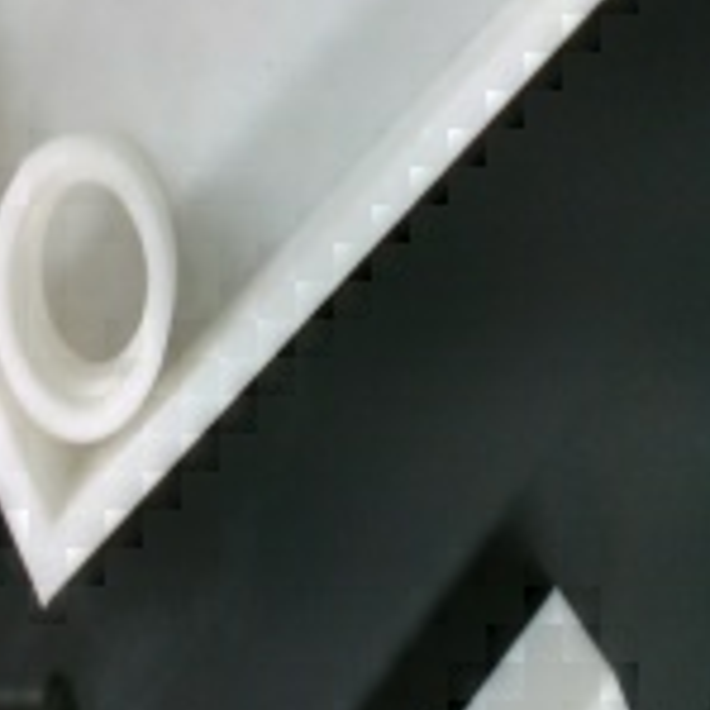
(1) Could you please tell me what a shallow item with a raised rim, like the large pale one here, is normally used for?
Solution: If it is a tray, as it appears to be, it is normally used for holding or carrying things.
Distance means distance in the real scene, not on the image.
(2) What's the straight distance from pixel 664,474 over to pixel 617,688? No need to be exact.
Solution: 4 cm
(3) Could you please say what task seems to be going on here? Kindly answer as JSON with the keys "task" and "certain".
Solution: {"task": "unclear; no handling of any object is visible", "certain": false}
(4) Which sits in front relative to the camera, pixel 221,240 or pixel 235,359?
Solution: pixel 235,359
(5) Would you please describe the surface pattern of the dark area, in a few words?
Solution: Plain and dark, with no clear pattern
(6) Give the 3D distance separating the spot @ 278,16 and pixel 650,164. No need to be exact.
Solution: 9 cm
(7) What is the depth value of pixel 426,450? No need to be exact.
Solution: 19 cm
